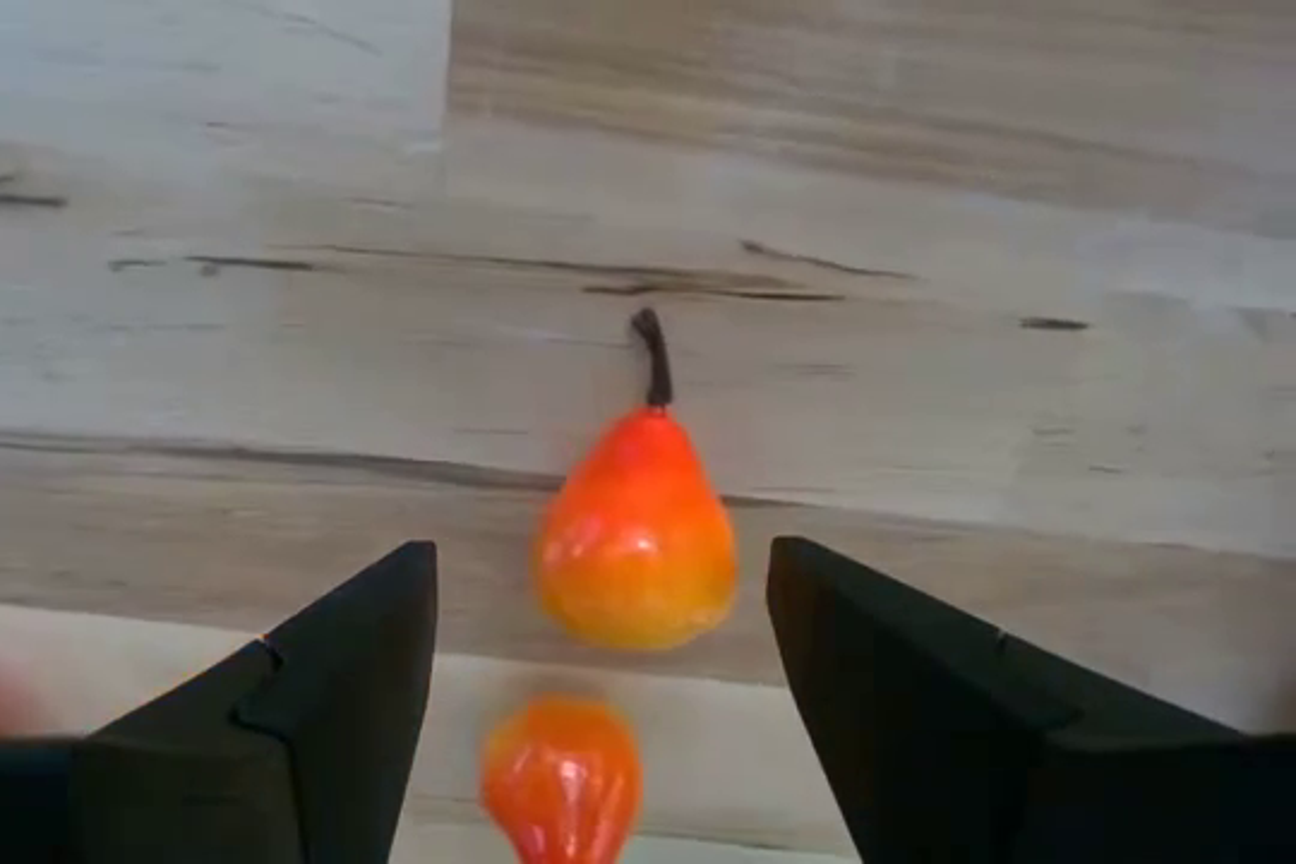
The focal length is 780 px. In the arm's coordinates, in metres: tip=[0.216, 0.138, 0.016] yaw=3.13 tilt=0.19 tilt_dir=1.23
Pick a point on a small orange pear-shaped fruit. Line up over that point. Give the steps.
Small orange pear-shaped fruit: at (637, 534)
Spot straight below the gripper: (618, 562)
Error right in the picture ≈ 0.003 m
Error up in the picture ≈ 0.004 m
Picture right, in the arm's axes = (cos(yaw), sin(yaw)) = (cos(3.13), sin(3.13)) = (-1.000, 0.012)
Picture up, in the arm's axes = (-sin(yaw), cos(yaw)) = (-0.012, -1.000)
Move = error right × picture right + error up × picture up = 0.003 × (-1.000, 0.012) + 0.004 × (-0.012, -1.000) = (-0.003, -0.004) m
Goal = tip + move = (0.216, 0.138) + (-0.003, -0.004) = (0.213, 0.134) m
Length of the move = √((-0.003)² + (-0.004)²) = 0.005 m
Lined up before moving (within 0.02 m)? 0.005 < 0.02, so yes
